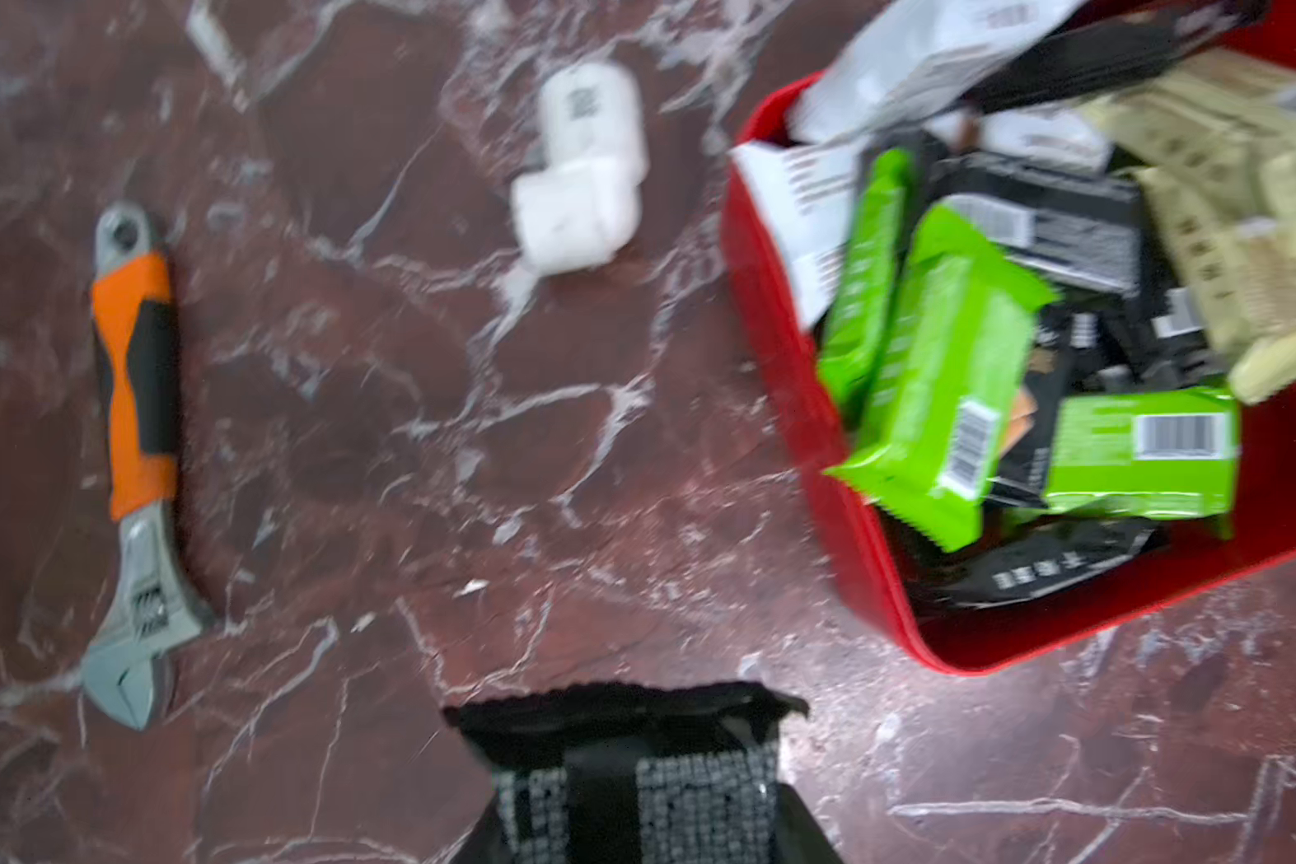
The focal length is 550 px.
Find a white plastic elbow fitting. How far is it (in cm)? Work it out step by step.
Pixel: (574, 203)
Opposite edges: (527, 173), (646, 159)
Size in pixels = sqrt((646 - 527)^2 + (173 - 159)^2) = 120 px
Real size ≈ 4.5 cm
Distance from the camera = focal length * real size / size in pixels = 550 * 4.5 / 120 = 20.6 cm
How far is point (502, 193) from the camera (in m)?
0.235
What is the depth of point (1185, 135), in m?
0.172
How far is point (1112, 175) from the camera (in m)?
0.188
